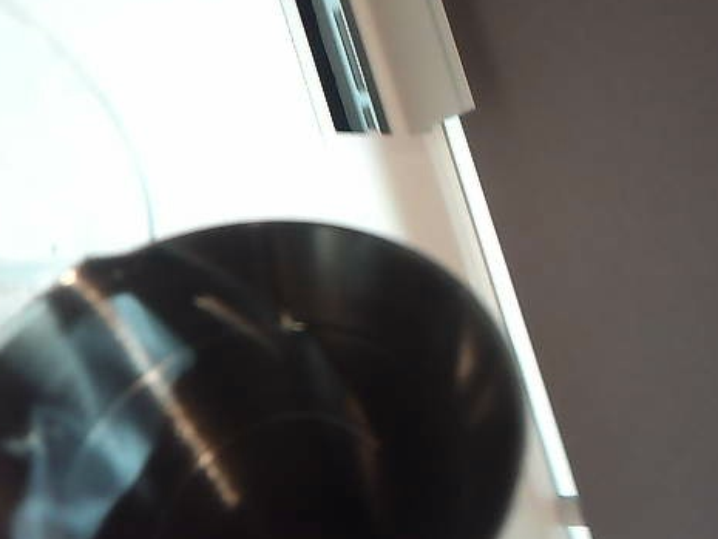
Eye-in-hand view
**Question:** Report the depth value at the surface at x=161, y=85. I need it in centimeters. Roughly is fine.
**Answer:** 37 centimeters.

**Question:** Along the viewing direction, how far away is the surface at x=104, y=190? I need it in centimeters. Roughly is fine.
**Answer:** 32 centimeters.

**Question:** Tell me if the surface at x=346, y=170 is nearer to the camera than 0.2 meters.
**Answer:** No.

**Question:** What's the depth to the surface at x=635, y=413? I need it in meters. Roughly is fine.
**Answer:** 0.48 meters.

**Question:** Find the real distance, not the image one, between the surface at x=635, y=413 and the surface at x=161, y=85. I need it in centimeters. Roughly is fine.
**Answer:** 37 centimeters.

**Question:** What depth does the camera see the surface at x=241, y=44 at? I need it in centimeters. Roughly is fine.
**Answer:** 42 centimeters.

